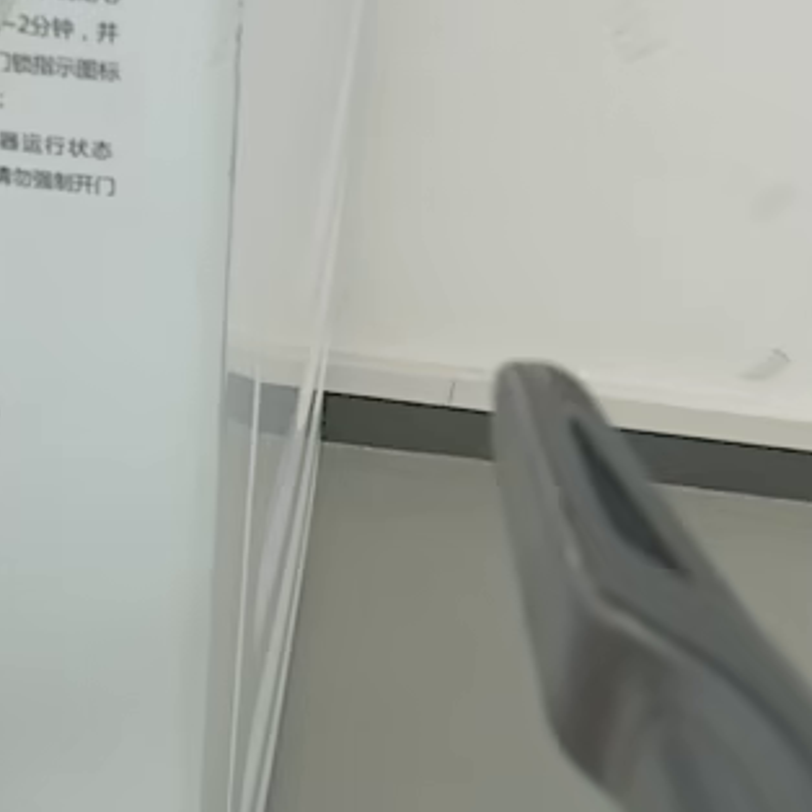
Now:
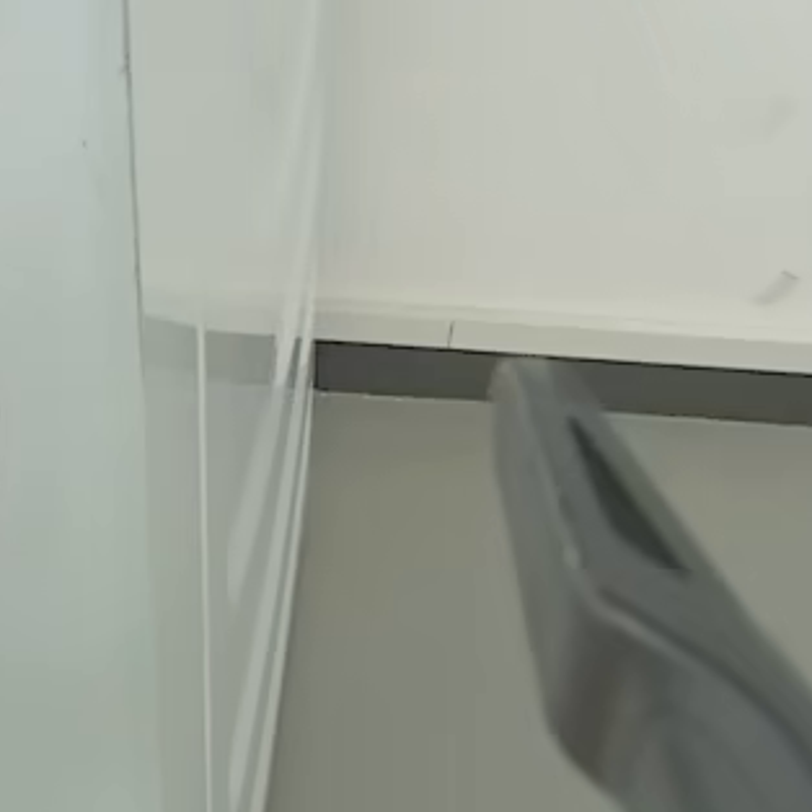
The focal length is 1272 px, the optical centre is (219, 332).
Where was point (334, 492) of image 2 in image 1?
[337, 536]
